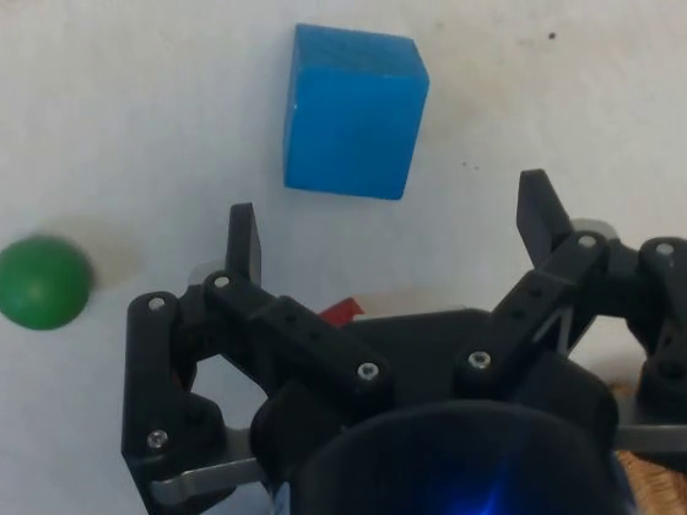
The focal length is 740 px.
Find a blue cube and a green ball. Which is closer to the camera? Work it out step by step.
Blue cube: at (352, 110), depth ≈ 27.1 cm
Green ball: at (41, 282), depth ≈ 33.4 cm
Depths: 27.1 < 33.4
Closer to the camera: blue cube
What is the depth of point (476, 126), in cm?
33.4
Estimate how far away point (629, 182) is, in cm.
35.3
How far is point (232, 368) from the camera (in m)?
0.413
